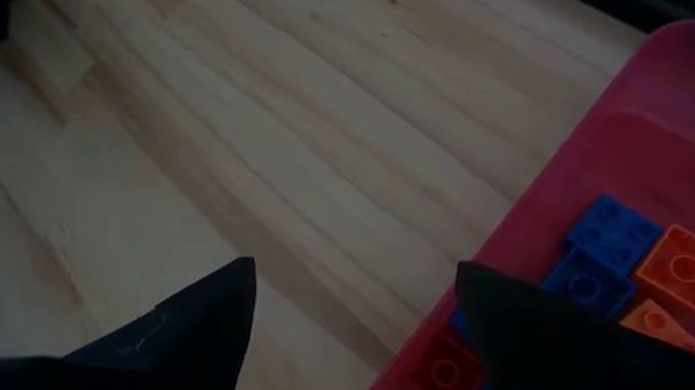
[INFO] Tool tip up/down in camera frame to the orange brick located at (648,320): down
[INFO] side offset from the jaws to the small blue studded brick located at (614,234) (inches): 5.5 right
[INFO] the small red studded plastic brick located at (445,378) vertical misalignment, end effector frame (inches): 4.2 down
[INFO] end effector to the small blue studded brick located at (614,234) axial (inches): 3.7
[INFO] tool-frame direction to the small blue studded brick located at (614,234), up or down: down
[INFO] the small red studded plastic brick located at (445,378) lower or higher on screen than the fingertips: lower
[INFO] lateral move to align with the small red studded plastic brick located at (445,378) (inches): 2.2 right
